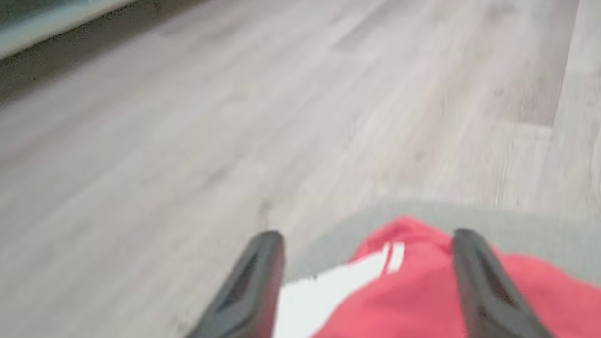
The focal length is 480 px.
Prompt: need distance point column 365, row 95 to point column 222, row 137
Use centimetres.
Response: ~39.6 cm

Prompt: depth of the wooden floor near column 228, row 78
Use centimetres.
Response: Depth: 152.1 cm.

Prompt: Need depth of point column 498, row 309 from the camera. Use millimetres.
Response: That's 80 mm.

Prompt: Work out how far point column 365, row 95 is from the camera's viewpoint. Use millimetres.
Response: Its depth is about 1317 mm.

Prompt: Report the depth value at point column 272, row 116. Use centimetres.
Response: Depth: 128.5 cm.

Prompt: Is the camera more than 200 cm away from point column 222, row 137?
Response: no

